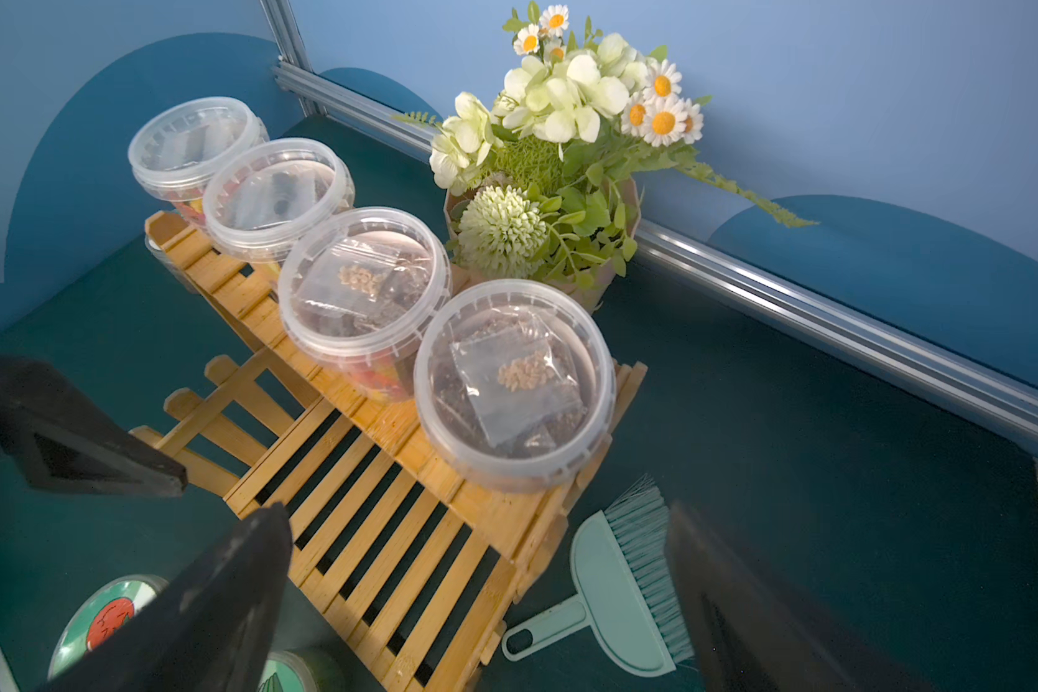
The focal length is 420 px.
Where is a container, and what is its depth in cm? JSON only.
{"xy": [366, 275], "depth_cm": 17.5}
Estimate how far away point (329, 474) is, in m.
0.44
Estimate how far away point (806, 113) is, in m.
0.37
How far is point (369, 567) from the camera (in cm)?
40.4
